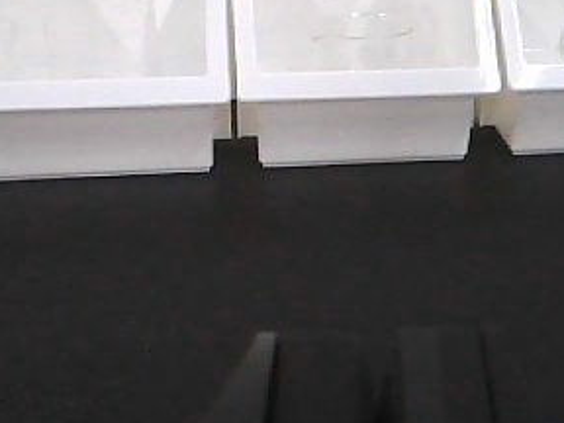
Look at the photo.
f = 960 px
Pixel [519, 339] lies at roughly 43cm from the camera.
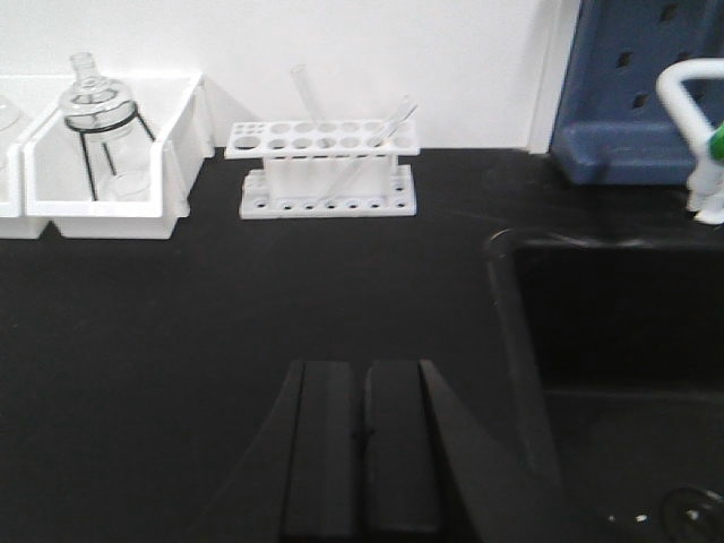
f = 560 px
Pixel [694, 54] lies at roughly 69cm from the camera.
